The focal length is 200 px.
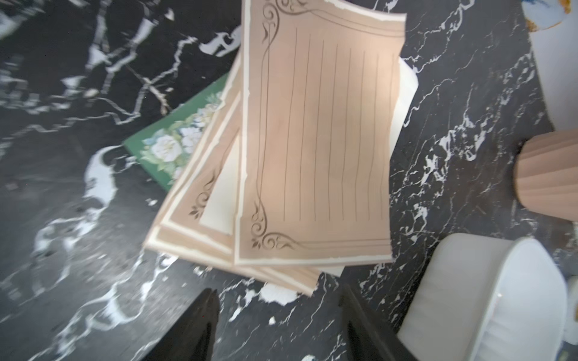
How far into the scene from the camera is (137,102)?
0.128 metres

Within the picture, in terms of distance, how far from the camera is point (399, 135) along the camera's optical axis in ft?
0.701

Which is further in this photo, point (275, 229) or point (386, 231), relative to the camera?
point (386, 231)

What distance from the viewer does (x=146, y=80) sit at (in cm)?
12.9

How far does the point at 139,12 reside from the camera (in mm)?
126

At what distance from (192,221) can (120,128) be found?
0.228 ft

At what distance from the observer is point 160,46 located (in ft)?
0.430

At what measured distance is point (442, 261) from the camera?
0.748ft

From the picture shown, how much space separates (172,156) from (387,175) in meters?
0.183

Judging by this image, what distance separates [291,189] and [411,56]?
194 millimetres

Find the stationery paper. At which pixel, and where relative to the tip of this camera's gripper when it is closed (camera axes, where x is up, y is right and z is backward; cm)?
(312, 140), offset (8.2, 2.5, -6.7)

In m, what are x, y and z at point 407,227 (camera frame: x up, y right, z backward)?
(-0.046, 0.143, -0.226)

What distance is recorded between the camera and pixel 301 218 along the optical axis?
0.161 m

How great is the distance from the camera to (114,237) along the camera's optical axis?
127 millimetres

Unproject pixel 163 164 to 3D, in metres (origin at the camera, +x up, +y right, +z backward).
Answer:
(0.011, -0.077, -0.133)

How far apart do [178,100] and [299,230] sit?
0.123 m

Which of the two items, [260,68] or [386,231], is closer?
[260,68]
